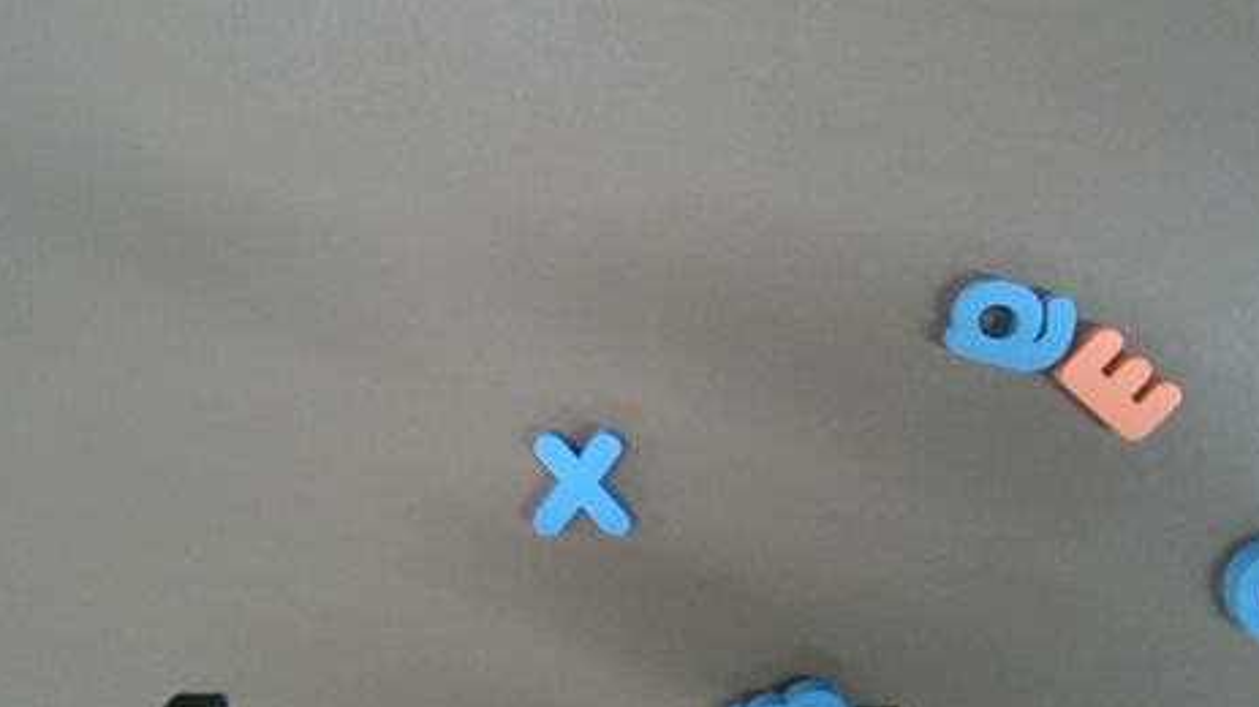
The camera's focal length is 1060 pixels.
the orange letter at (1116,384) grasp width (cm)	2.0
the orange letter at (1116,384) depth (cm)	29.9
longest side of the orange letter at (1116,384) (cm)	3.3
